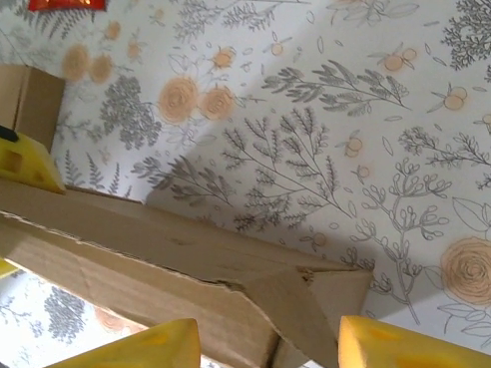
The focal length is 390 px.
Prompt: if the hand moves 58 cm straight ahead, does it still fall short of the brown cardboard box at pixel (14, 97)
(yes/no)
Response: no

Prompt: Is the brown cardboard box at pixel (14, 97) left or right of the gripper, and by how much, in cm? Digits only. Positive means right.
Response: -23.9

